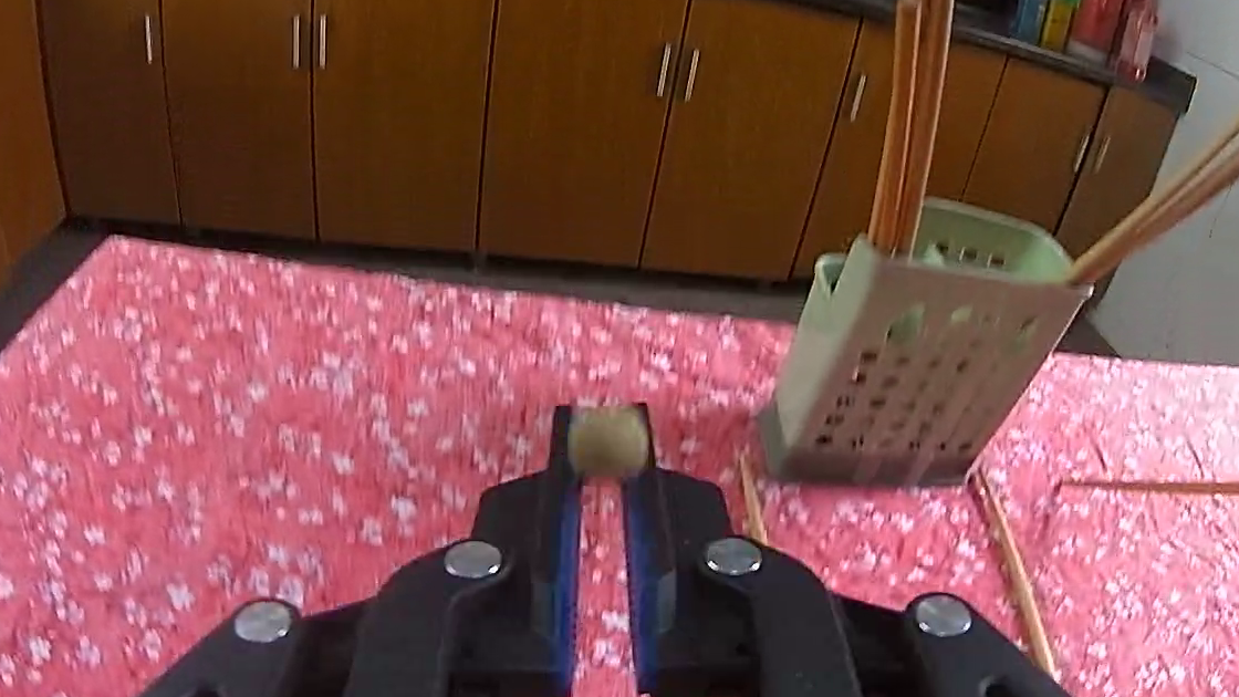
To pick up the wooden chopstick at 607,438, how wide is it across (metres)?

0.014 m

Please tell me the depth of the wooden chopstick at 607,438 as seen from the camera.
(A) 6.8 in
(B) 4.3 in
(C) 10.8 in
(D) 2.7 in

B

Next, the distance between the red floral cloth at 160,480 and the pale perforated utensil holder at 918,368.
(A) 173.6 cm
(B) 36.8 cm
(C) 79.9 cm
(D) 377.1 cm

B

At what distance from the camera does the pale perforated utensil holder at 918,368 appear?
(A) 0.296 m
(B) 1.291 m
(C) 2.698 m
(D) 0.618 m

A

